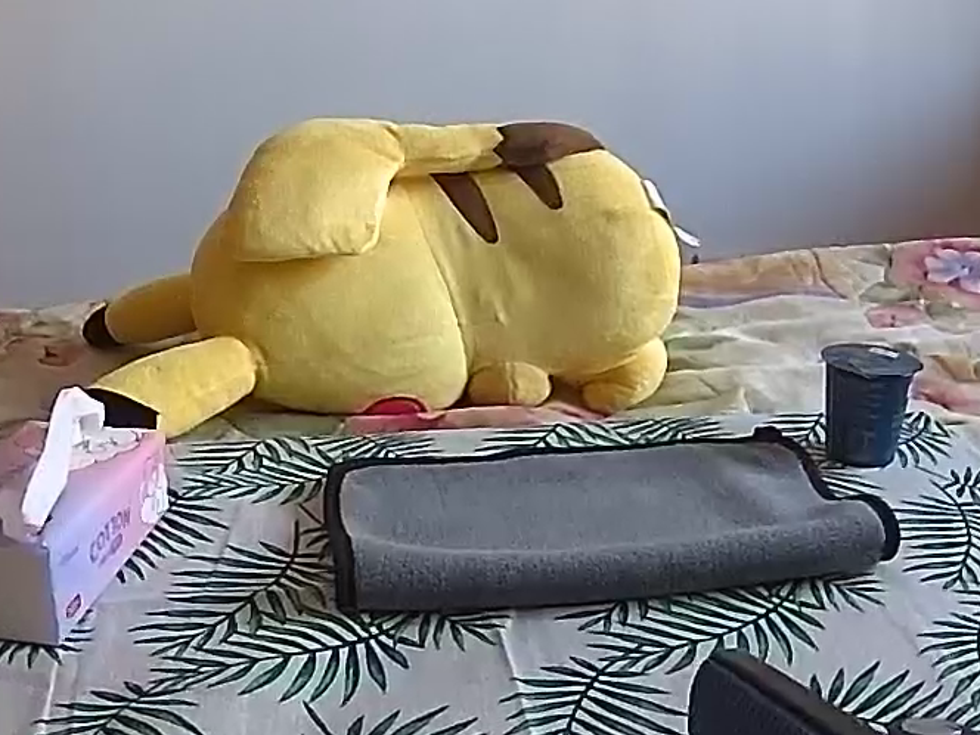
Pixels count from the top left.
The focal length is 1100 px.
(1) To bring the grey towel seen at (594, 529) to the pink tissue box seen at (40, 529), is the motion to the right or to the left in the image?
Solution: left
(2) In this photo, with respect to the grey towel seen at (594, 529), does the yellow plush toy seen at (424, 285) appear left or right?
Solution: left
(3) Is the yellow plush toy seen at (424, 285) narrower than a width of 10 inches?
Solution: yep
